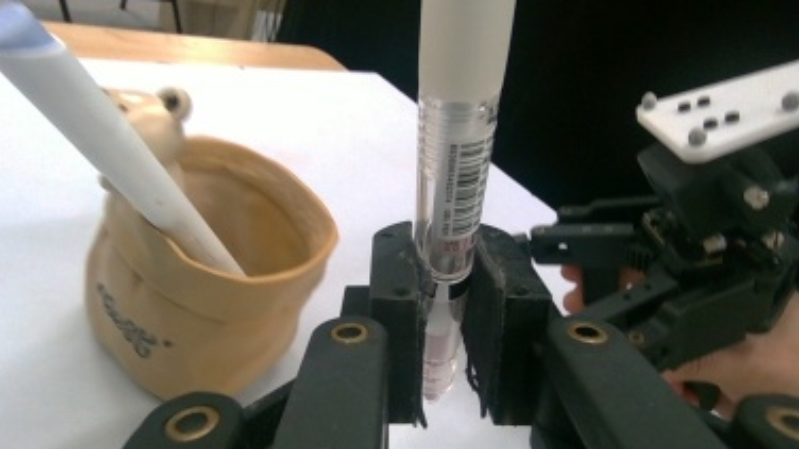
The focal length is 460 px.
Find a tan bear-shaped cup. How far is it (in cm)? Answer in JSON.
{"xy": [194, 324], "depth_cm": 14.6}
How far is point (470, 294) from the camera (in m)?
0.098
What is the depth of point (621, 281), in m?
0.232
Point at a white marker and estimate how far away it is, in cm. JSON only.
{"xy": [28, 56], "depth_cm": 8.5}
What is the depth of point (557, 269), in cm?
38.2
